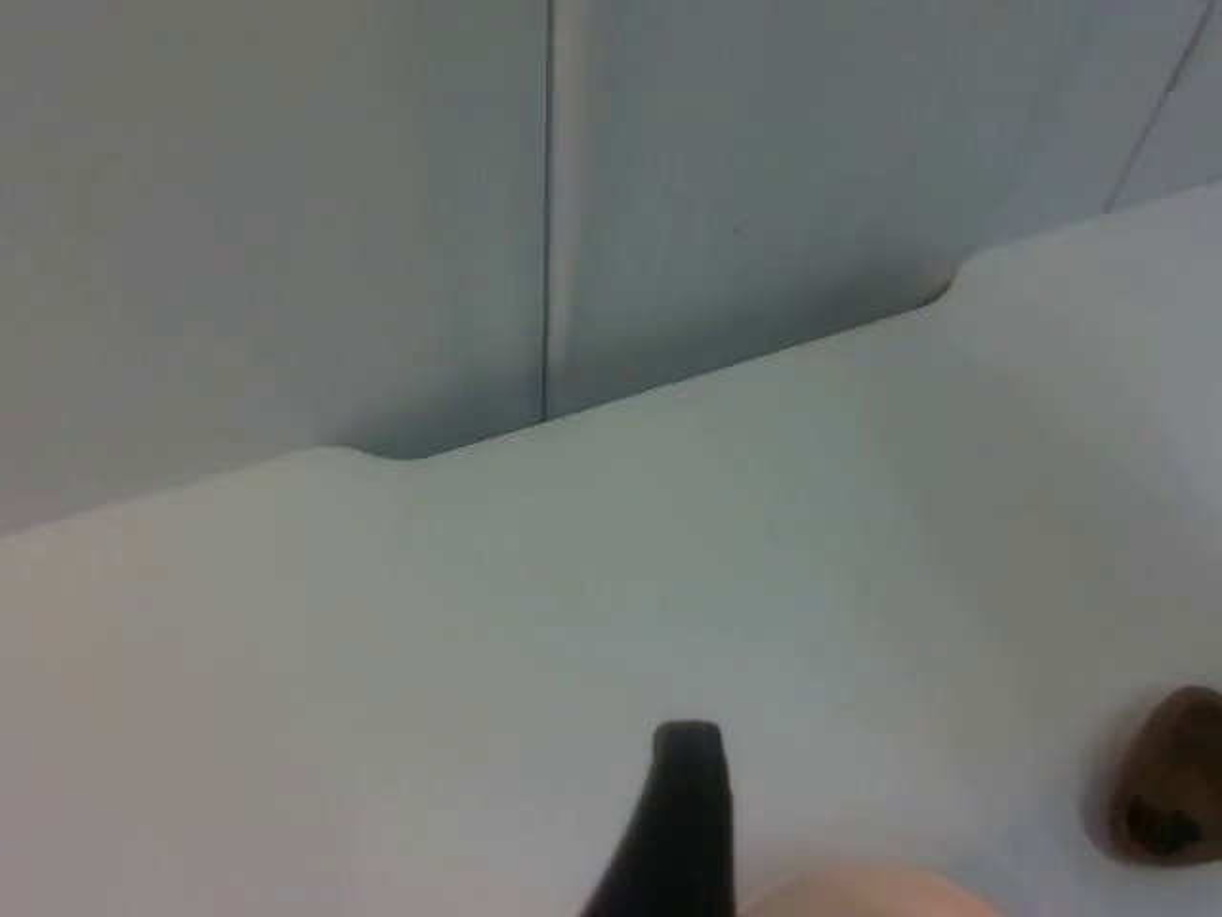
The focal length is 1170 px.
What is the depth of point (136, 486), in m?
0.60
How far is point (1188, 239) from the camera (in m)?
0.77
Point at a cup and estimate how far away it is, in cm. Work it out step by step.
Pixel: (1165, 780)
Endpoints: (1161, 702), (1161, 864)
Size in pixels = 864 - 702 = 162 px
True size ≈ 7.7 cm
Depth = focal length * true size / size in pixels = 1170 * 7.7 / 162 = 55.6 cm
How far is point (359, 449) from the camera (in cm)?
64.8
